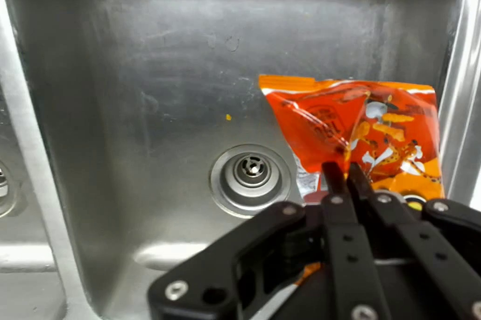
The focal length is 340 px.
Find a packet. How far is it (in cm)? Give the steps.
Pixel: (362, 122)
Edge pixels: (285, 138), (437, 147)
Span in the image = √((437 − 285)² + (147 − 138)²) = 152 px
True span ≈ 7.7 cm
Depth = focal length × true span / span in the image = 340 × 7.7 / 152 = 17.2 cm
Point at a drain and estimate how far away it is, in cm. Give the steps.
Pixel: (250, 174)
Edge pixels: (214, 196), (283, 160)
Span in the image = √((283 − 214)² + (196 − 160)²) = 78 px
True span ≈ 11.3 cm
Depth = focal length × true span / span in the image = 340 × 11.3 / 78 = 49.3 cm
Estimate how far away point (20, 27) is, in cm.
26.6
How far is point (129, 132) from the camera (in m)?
0.419
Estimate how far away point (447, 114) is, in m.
0.312
